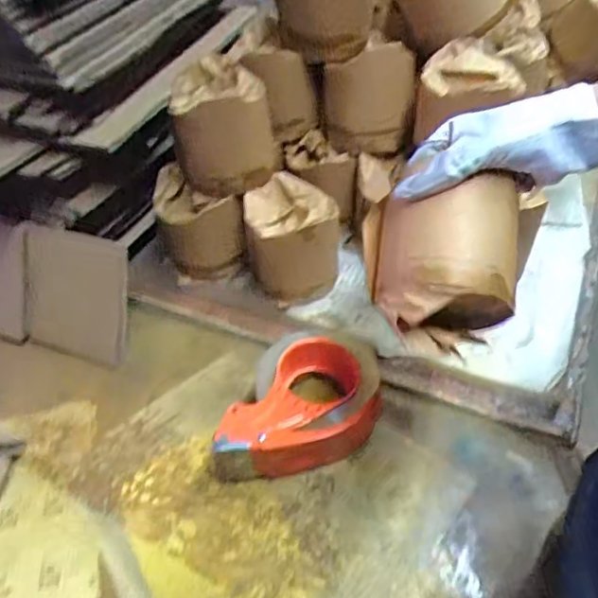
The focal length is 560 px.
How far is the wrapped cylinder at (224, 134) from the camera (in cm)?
60.6
